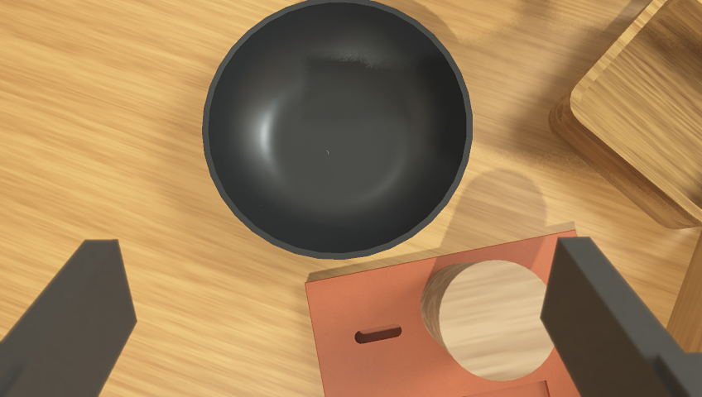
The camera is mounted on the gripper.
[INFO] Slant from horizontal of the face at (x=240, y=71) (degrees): 60
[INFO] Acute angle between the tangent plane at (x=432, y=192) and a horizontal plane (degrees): 58
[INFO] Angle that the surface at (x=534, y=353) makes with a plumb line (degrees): 90
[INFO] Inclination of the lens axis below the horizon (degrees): 82
